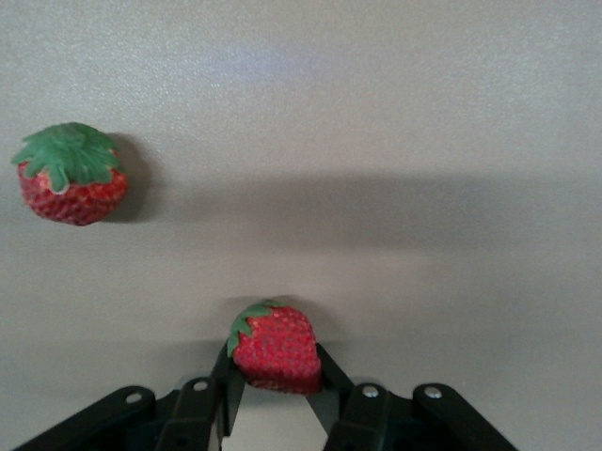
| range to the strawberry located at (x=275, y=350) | 13 centimetres. |
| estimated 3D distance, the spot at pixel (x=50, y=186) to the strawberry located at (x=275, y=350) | 9 centimetres. |
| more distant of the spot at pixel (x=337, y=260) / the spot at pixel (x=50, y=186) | The spot at pixel (x=337, y=260). |
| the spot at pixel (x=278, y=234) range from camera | 15 centimetres. |
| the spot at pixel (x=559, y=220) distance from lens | 15 centimetres. |
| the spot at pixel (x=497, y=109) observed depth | 14 centimetres. |
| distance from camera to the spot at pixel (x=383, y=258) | 15 centimetres. |
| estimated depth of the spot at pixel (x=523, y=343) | 16 centimetres. |
